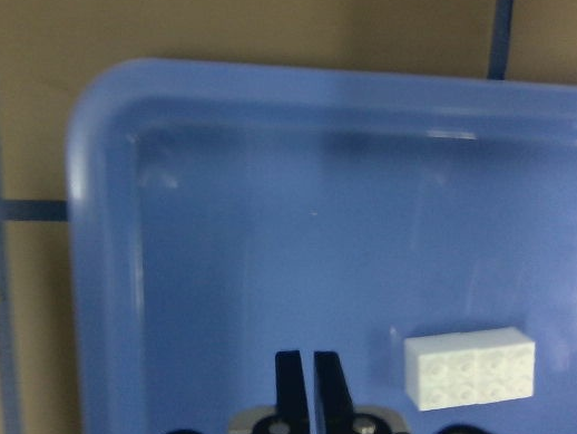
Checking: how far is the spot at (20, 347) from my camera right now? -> 24.8 cm
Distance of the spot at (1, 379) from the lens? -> 25.0 cm
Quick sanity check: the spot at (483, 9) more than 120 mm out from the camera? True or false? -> true
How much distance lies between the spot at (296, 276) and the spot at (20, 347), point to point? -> 14.0 cm
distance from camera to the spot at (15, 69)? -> 21.9 cm
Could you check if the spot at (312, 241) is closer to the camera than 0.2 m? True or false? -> false
